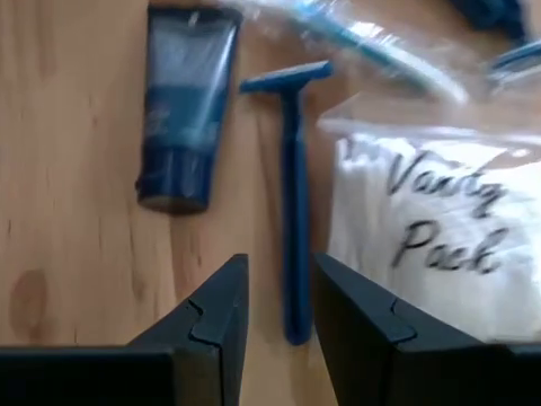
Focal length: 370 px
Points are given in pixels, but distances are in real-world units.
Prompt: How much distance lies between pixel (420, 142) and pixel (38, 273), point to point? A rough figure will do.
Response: 7 inches

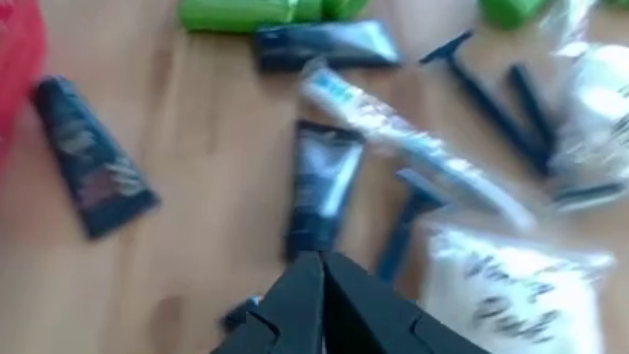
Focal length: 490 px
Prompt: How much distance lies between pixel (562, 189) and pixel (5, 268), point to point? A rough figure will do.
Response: 13 inches

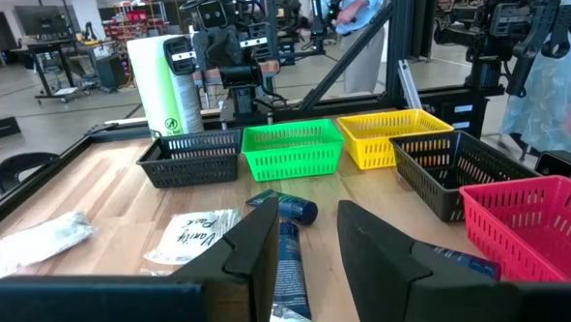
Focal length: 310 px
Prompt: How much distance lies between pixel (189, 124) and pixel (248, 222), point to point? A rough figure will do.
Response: 24 inches

